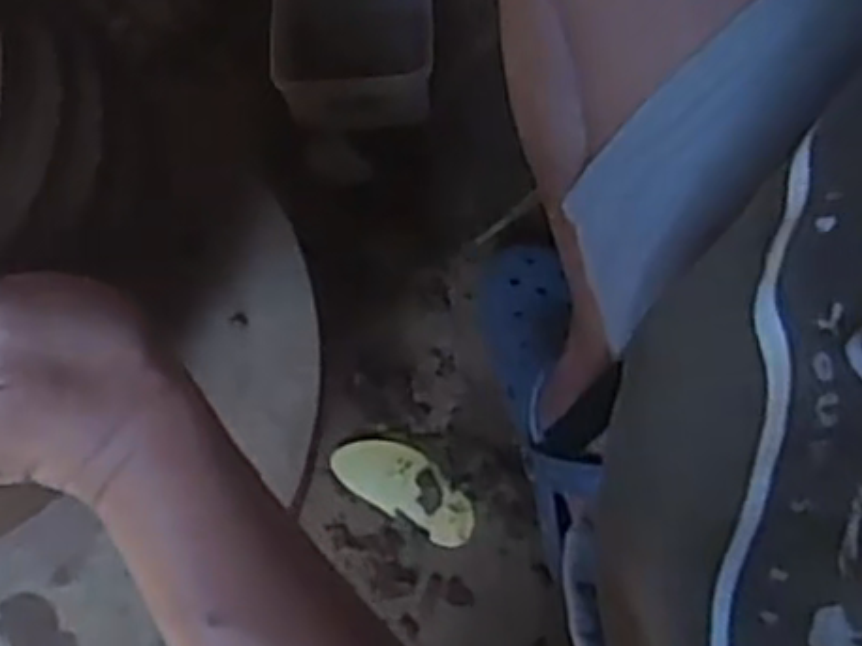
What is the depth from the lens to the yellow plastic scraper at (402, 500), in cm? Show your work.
Edges: (337, 446), (475, 527)
Physical span across the view ≈ 11.9 cm
Apparent span = √((475 − 337)² + (527 − 446)²) = 160 px
Focal length ≈ 1170 px
Distance = focal length × physical span ÷ apparent span = 1170 × 11.9 ÷ 160 = 87.0 cm
